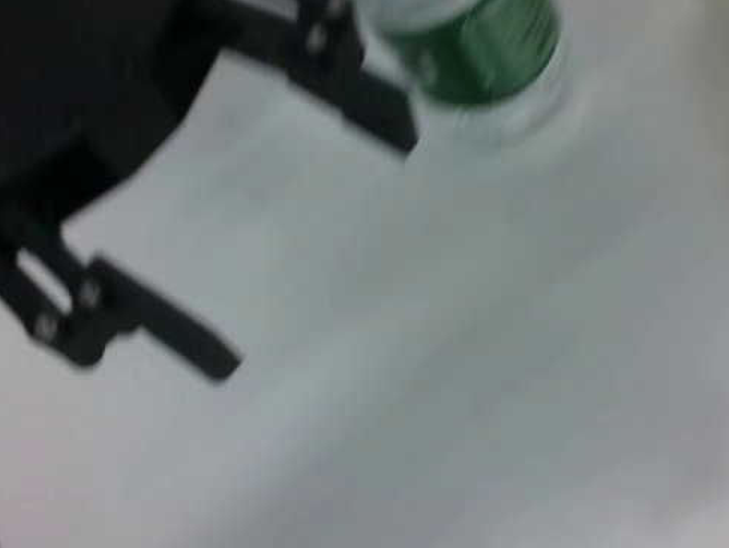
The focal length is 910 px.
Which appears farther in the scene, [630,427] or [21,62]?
[630,427]

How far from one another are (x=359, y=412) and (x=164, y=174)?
0.148 m

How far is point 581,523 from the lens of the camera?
28.4 centimetres

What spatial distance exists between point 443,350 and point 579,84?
0.372ft

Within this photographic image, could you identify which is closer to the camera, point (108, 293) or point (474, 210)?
point (108, 293)

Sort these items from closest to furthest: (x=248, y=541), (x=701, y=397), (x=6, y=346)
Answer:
(x=701, y=397) → (x=248, y=541) → (x=6, y=346)

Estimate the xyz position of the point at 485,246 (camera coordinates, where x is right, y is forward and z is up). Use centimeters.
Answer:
(4.4, 33.1, 1.0)

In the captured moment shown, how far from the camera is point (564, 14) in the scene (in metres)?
0.353

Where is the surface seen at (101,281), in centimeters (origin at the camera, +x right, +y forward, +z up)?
(-5.8, 20.4, -0.2)

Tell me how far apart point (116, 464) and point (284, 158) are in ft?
0.456

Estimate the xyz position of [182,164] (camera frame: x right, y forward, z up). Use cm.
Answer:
(-7.9, 40.3, 4.8)

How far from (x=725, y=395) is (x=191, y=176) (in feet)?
0.773

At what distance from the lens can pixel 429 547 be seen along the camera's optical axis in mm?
300

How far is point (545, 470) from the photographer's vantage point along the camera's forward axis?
0.294m

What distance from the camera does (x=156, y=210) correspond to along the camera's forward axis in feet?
1.307

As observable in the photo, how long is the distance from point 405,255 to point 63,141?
0.172 metres

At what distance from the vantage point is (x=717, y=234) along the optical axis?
0.299 meters

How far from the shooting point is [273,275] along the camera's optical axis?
36.3cm

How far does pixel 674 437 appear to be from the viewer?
28.2cm

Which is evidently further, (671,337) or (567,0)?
(567,0)

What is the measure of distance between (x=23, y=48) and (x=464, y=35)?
0.130m

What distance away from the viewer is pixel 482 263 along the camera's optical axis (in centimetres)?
32.9

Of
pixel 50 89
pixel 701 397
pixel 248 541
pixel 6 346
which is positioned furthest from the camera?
pixel 6 346
